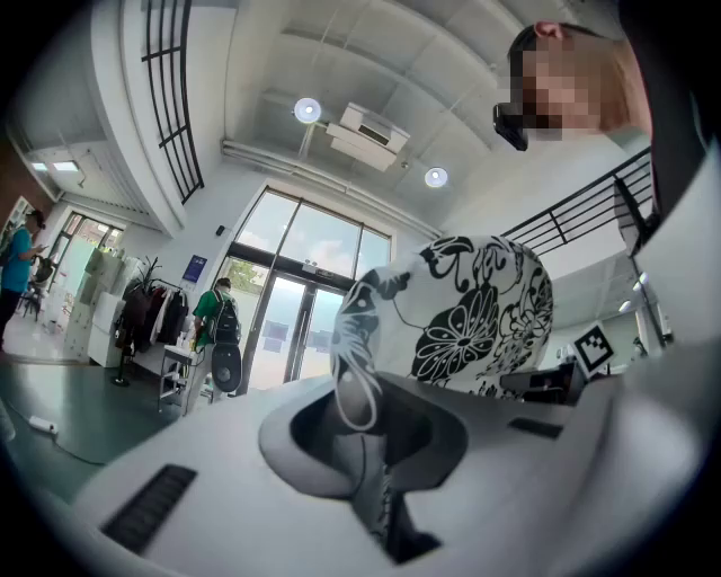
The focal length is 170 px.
Q1. Measure the surface at column 331, row 138 to the surface at column 254, row 357, straight line.
A. 4.7 metres
B. 3.2 metres
A1. A.

Q2. Which is more close to camera, the surface at column 363, row 242 or the surface at column 306, row 264?
A. the surface at column 306, row 264
B. the surface at column 363, row 242
A2. A.

Q3. Would the surface at column 395, row 227 be farther from the viewpoint than the surface at column 254, row 357?
A. No
B. Yes
A3. B.

Q4. Quick sanity check: the surface at column 482, row 162 more than 1.5 metres out from the camera?
A. No
B. Yes
A4. B.

Q5. From the camera, how far is the surface at column 331, row 138?
A. 1.6 metres
B. 0.8 metres
C. 3.1 metres
D. 0.4 metres
A5. C.

Q6. Please report the distance between the lens and the surface at column 401, row 247.
A. 8.7 metres
B. 4.1 metres
A6. B.

Q7. If you stretched a string from the surface at column 401, row 247 straight to the surface at column 363, row 242, how long would it be?
A. 1.0 metres
B. 0.5 metres
A7. A.

